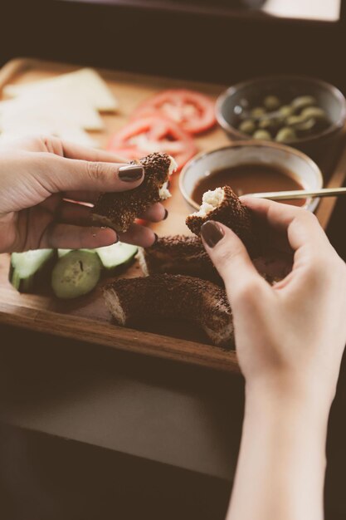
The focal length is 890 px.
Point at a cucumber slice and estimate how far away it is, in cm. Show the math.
Position in the image: (75, 274)
Endpoints: (55, 293), (96, 254)
Size in pixels = √((96 − 55)² + (293 − 254)²) = 57 px
Real size ≈ 4.2 cm
Depth = focal length × real size ÷ size in pixels = 890 × 4.2 ÷ 57 = 65.6 cm
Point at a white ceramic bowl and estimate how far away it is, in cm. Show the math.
Position in the image: (255, 157)
Endpoints: (184, 167), (319, 169)
Size in pixels = √((319 − 184)² + (169 − 167)²) = 135 px
Real size ≈ 10.8 cm
Depth = focal length × real size ÷ size in pixels = 890 × 10.8 ÷ 135 = 71.2 cm
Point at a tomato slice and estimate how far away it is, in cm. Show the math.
Position in the image: (153, 139)
Endpoints: (112, 137), (194, 143)
Size in pixels = √((194 − 112)² + (143 − 137)²) = 82 px
Real size ≈ 7.5 cm
Depth = focal length × real size ÷ size in pixels = 890 × 7.5 ÷ 82 = 81.4 cm
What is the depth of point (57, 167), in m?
0.619
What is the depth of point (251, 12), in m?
0.843
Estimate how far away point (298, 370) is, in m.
0.505
